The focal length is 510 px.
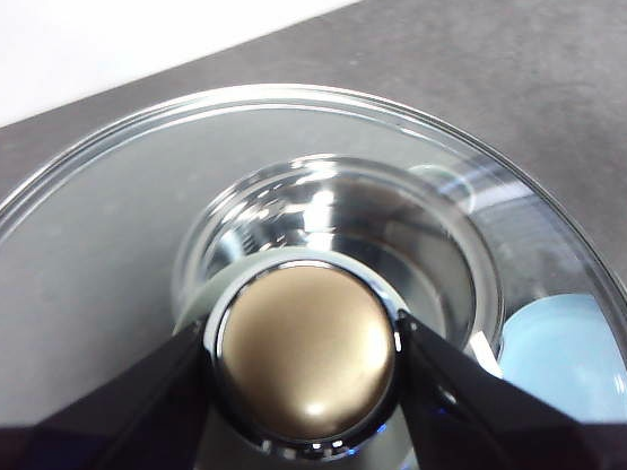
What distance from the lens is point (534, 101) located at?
695mm

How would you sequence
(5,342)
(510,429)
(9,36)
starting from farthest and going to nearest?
(9,36) > (5,342) > (510,429)

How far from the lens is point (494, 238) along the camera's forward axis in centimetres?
18.6

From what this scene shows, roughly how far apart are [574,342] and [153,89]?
1.993ft

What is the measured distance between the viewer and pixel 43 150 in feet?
2.129

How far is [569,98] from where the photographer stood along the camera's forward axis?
697 millimetres

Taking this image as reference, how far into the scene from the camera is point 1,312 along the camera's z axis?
50.9 cm

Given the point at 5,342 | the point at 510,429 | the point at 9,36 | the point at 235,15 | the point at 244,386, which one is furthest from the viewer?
the point at 235,15

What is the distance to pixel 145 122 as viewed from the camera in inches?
7.21

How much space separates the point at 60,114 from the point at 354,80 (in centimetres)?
40.7

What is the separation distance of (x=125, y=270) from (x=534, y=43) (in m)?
0.665

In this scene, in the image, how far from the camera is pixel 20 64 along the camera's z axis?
63.0 cm

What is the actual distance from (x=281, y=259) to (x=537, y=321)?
17.55 inches

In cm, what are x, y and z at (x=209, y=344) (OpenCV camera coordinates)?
(-2.3, 2.4, 11.3)

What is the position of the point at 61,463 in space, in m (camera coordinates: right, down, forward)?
(-0.030, 0.027, 0.061)

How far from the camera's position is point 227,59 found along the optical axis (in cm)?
76.1

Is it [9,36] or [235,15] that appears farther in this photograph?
[235,15]

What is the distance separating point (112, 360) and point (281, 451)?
1.463 feet

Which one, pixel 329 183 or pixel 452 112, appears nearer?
pixel 329 183

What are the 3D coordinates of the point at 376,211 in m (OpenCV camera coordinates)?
(0.023, -0.009, 0.190)

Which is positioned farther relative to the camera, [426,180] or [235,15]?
[235,15]

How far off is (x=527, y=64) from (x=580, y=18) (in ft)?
0.530

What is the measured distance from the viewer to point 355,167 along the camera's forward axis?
191 mm
